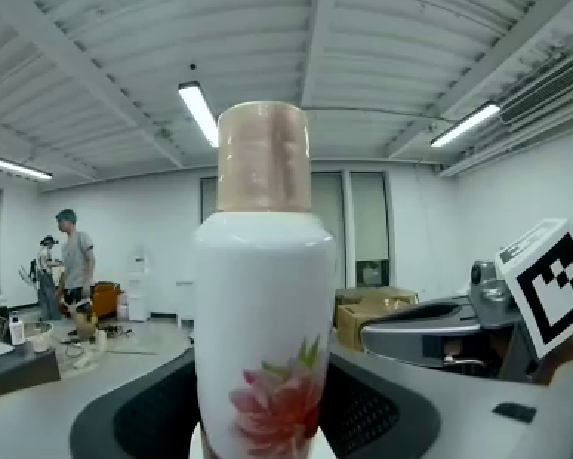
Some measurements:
<question>Which one is more distant from the lens: the bottle @ (267, 332) or the spot at (317, 48)?</question>
<answer>the spot at (317, 48)</answer>
<question>i need the depth for the spot at (175, 253)</question>
<answer>355 centimeters</answer>
<question>nearer the camera? the spot at (404, 277) or the spot at (407, 135)</question>
<answer>the spot at (407, 135)</answer>
<question>What's the range from the camera to the spot at (397, 52)?</question>
<answer>166 centimeters</answer>
<question>What's the depth to the spot at (57, 252)?</question>
<answer>319 centimeters</answer>
